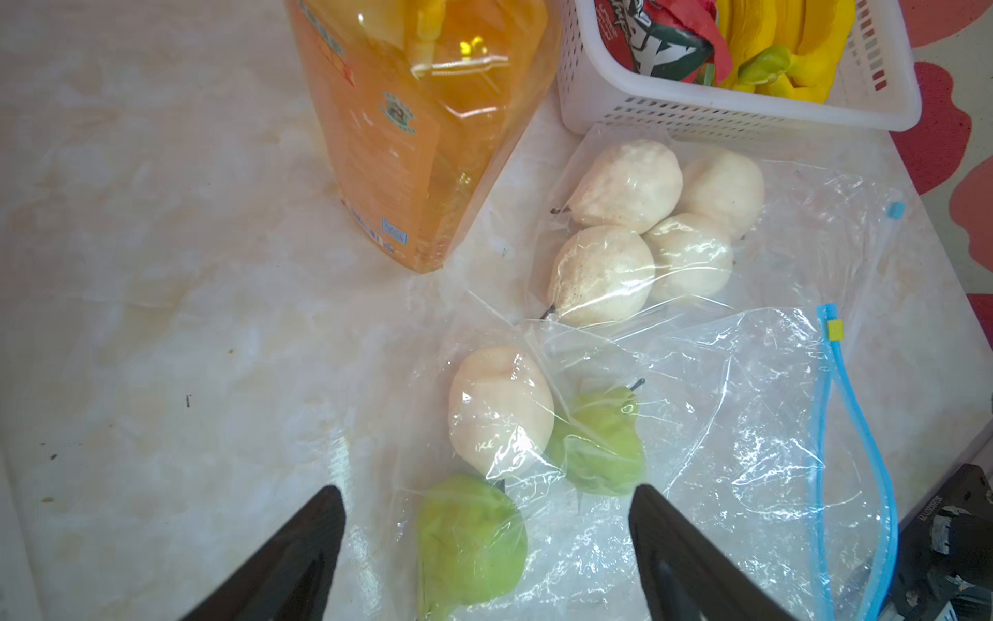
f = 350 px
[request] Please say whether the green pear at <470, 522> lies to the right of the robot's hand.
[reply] No.
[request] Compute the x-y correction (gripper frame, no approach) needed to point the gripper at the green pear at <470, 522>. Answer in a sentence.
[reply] To line the gripper up with the green pear at <470, 522> in its own frame, it should move 1.1 cm to the left and 10.8 cm down.
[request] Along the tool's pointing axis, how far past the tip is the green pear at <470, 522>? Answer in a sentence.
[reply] Depth-wise, along the approach, the green pear at <470, 522> lies in front of the fingers by 6.3 cm.
